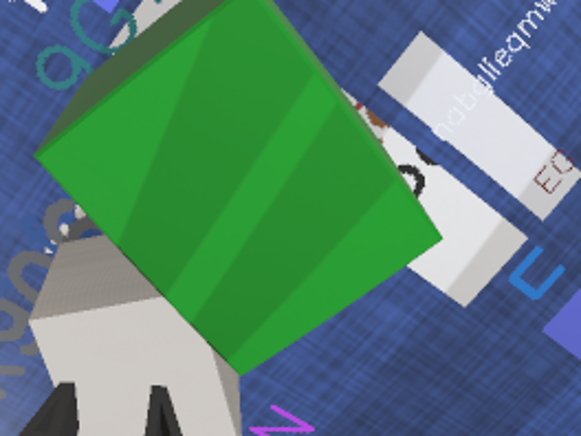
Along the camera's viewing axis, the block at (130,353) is 17.0 centimetres out.
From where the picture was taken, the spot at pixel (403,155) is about 20.1 centimetres away.
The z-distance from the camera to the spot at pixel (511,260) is 21.7 centimetres.
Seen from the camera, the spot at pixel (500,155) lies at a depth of 20.4 centimetres.
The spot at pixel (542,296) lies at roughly 22.4 centimetres from the camera.
